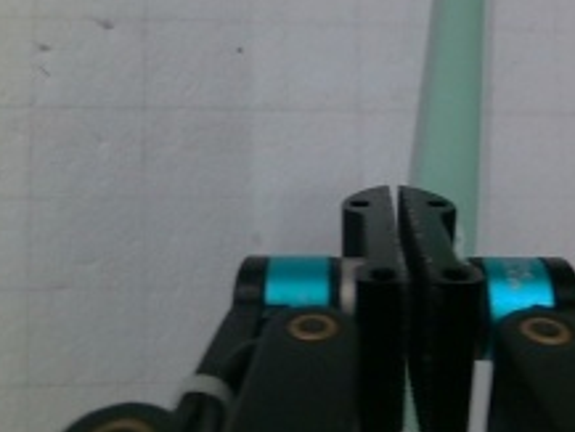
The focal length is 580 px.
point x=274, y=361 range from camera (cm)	6.2
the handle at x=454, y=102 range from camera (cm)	12.9
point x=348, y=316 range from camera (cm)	6.9
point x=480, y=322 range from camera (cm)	7.3
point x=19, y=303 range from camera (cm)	12.6
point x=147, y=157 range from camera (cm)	12.8
